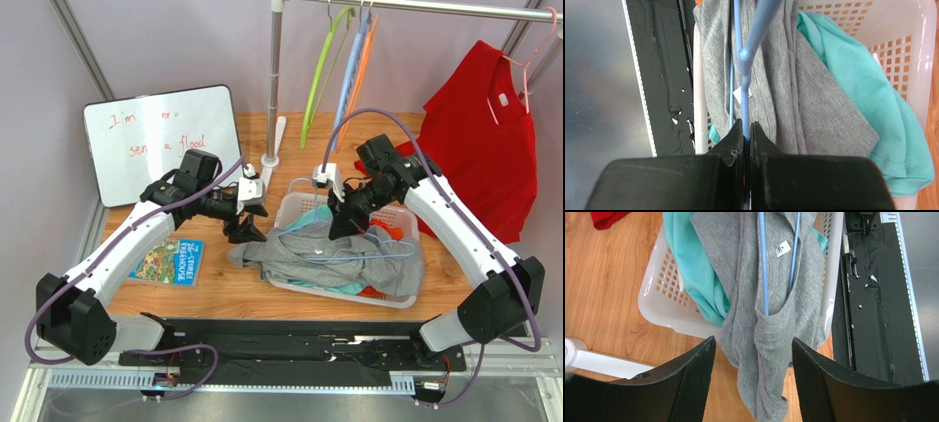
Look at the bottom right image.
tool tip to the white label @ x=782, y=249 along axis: 12.8 centimeters
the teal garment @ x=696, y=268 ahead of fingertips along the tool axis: 14.4 centimeters
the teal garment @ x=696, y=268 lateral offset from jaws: 8.2 centimeters left
